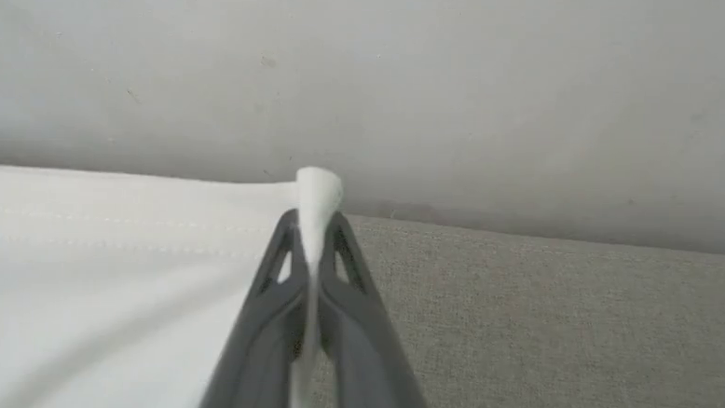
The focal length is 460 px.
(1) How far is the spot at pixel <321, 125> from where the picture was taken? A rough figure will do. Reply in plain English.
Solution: I'd say 33 cm.
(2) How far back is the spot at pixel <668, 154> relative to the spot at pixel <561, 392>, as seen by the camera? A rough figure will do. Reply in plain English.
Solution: It's 7 cm deeper.
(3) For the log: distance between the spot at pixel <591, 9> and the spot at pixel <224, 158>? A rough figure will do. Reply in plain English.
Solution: They're about 29 cm apart.
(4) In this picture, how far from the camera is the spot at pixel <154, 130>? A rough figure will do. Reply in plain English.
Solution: Estimated at 37 cm.
